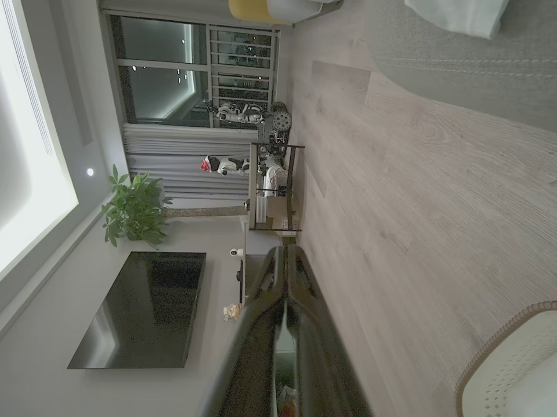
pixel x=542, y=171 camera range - 46.6 cm
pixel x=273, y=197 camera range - 264.2 cm
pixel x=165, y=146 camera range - 383.0 cm
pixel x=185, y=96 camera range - 380.0 cm
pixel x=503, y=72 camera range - 22.3 cm
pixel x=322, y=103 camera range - 188.3 cm
